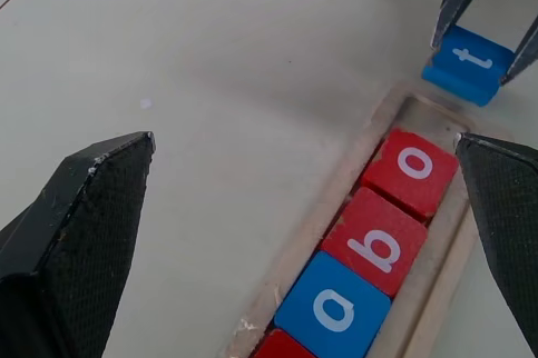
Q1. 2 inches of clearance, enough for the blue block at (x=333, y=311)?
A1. yes

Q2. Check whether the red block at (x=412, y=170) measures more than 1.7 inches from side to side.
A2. no

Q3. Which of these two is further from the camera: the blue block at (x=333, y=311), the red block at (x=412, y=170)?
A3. red block

